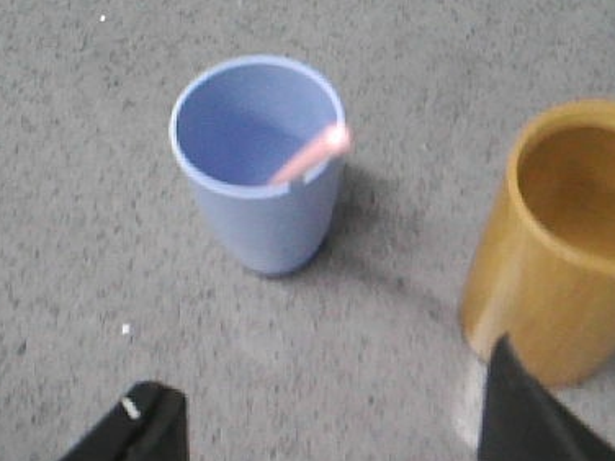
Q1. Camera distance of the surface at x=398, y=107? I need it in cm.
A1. 49.2 cm

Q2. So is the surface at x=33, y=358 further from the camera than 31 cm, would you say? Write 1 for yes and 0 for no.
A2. 1

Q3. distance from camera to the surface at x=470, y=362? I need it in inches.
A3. 16.1 in

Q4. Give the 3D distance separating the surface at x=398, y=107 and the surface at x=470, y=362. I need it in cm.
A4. 16.7 cm

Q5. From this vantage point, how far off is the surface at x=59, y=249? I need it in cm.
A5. 44.9 cm

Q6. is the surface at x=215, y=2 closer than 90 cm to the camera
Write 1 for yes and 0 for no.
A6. 1

